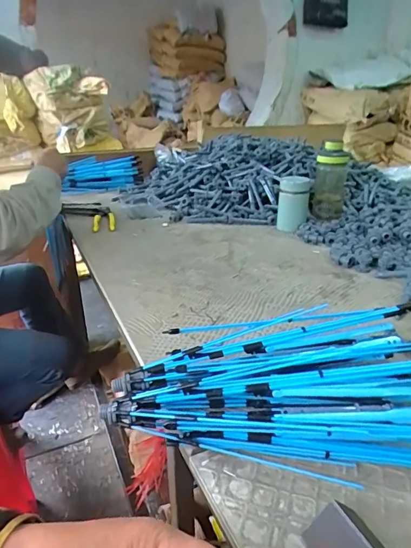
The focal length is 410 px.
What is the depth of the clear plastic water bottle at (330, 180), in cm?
94.2
